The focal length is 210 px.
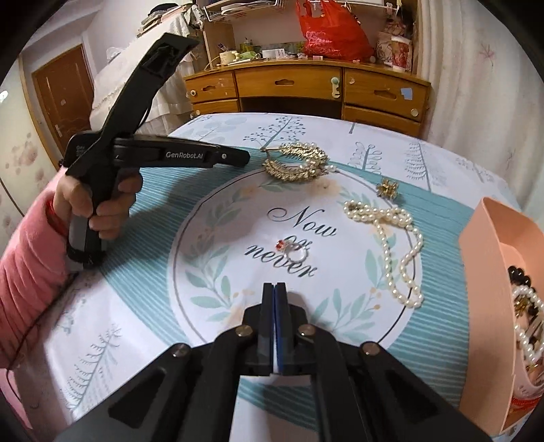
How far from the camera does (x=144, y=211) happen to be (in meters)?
0.205

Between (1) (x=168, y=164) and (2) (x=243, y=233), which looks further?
(2) (x=243, y=233)

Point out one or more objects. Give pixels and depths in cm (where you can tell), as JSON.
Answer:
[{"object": "pink sleeve", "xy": [30, 272]}, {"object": "small gold brooch", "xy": [388, 187], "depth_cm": 16.7}, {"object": "peach-coloured box", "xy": [482, 289]}, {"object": "red stone", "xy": [293, 250], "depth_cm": 15.3}, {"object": "gold leaf-shaped hair comb", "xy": [297, 163], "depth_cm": 22.5}]

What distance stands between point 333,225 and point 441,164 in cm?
21.4

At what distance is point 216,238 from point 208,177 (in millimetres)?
95

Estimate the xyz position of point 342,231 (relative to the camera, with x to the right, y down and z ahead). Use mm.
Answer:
(54, -2, 158)

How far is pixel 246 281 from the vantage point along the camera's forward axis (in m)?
0.141

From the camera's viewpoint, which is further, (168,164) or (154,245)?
(154,245)

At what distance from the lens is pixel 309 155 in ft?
0.752

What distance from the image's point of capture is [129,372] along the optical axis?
0.099m

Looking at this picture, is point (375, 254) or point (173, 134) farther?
point (173, 134)

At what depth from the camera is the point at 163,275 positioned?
0.150m

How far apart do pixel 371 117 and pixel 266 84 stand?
479 millimetres

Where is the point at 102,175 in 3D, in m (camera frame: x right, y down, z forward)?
(-0.134, -0.046, 0.119)

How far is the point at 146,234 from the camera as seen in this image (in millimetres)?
183

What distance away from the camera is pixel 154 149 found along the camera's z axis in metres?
0.120

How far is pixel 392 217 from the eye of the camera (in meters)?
0.156

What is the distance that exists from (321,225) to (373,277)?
0.191 feet
